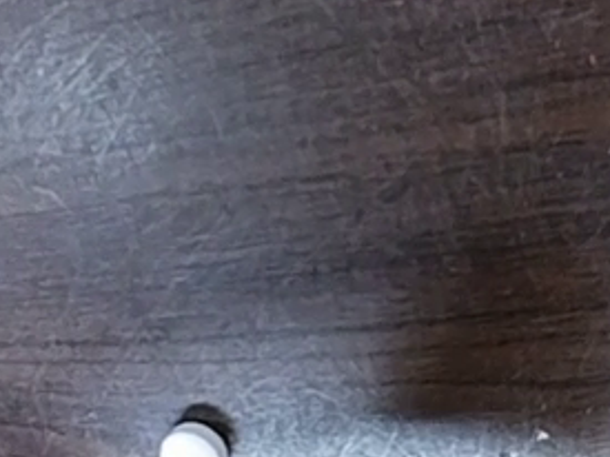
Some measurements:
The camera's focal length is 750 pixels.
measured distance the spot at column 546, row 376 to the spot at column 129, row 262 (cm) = 6.9
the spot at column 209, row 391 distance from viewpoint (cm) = 12.4
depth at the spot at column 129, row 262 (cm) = 12.2
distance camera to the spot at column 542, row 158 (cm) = 10.2
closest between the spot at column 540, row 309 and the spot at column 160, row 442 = spot at column 540, row 309
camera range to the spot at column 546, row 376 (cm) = 11.0
